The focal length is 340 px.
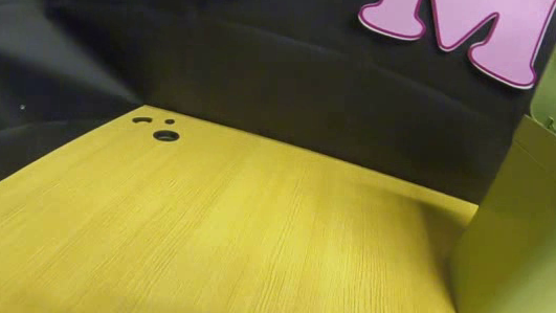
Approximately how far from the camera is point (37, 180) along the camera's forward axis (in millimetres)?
435

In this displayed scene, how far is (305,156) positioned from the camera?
755mm

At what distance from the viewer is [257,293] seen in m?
0.358

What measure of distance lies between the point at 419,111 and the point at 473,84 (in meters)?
0.130

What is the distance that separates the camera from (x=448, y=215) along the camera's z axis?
66.1 cm

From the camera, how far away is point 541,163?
314 mm

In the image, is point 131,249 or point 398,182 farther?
point 398,182

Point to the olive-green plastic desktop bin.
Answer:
(549, 240)

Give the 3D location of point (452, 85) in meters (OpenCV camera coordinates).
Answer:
(0.332, -0.163, 0.568)

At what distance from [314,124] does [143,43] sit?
1.378 ft

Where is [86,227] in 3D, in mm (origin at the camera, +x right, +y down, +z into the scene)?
(-252, 100, 380)

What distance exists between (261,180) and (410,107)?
1.099 ft

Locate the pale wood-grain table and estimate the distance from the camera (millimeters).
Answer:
(219, 261), 392 millimeters

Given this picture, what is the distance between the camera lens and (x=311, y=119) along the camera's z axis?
69.2 cm

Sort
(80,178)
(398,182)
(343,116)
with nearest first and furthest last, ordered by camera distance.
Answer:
(80,178) < (343,116) < (398,182)

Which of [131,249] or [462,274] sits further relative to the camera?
[462,274]

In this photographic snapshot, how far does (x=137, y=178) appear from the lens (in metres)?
0.517

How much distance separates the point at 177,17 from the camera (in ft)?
1.994

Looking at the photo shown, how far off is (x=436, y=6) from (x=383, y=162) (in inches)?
15.30
